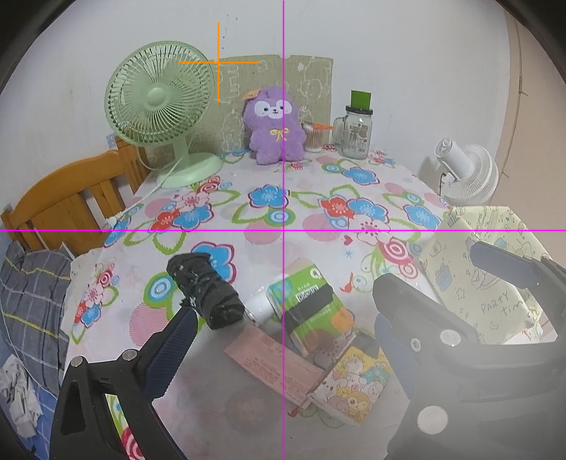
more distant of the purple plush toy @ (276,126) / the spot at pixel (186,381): the purple plush toy @ (276,126)
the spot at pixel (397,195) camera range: 399 mm
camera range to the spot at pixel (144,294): 234 mm
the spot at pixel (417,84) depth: 498 mm
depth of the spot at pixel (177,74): 251 mm
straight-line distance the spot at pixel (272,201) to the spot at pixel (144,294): 254 mm
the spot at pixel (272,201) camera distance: 375 mm
